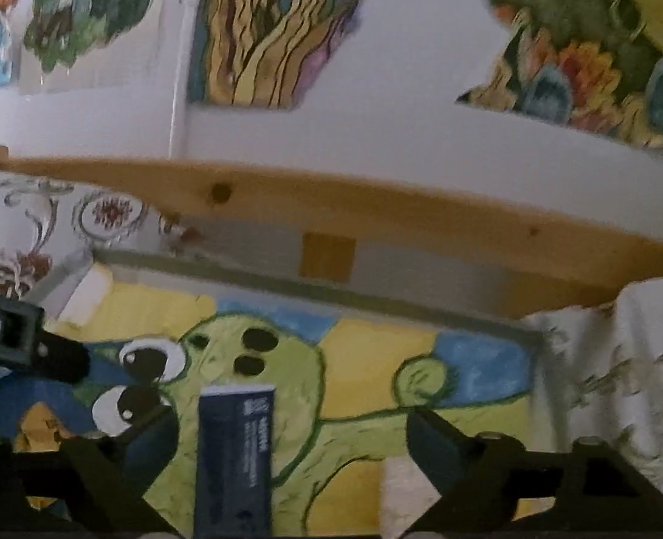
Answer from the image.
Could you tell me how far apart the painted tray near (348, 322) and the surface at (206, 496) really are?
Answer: Around 14.7 centimetres.
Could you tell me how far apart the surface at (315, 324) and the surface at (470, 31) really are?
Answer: Around 32.4 centimetres.
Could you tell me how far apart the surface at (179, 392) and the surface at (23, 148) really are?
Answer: Around 51.9 centimetres.
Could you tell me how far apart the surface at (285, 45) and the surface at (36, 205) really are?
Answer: Around 29.1 centimetres.
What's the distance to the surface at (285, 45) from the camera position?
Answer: Looks like 43.2 centimetres.
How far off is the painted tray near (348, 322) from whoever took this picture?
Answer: The depth is 29.9 centimetres.
